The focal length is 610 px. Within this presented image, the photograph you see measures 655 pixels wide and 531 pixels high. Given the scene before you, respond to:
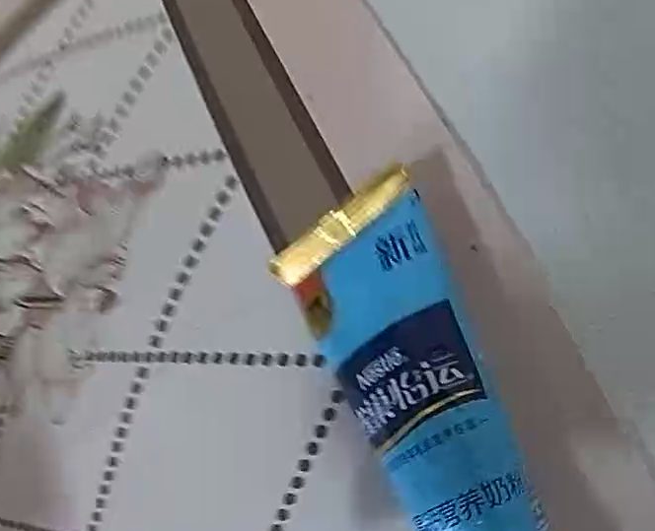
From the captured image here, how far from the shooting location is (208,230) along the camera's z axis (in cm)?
16.8

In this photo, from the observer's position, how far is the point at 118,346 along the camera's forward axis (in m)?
0.173

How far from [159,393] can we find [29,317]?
6.4cm

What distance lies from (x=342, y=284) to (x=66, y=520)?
4.82 inches

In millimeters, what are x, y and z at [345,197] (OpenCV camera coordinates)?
(4, -17, 155)

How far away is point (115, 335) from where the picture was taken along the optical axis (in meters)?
0.174

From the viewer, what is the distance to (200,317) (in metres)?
0.164

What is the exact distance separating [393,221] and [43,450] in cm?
13.5

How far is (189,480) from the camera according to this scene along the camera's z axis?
157 mm

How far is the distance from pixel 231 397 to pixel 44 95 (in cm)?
14.4

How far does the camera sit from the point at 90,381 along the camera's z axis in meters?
0.176

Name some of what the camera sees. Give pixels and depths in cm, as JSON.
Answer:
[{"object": "blue stick sachet", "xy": [466, 485], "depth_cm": 11.1}]

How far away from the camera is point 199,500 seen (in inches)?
6.11

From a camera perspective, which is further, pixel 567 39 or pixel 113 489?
pixel 113 489

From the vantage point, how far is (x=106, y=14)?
20.7cm

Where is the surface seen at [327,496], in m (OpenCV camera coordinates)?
(-0.001, 0.056, 0.142)

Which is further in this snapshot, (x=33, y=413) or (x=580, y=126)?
(x=33, y=413)

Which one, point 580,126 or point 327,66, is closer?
point 580,126
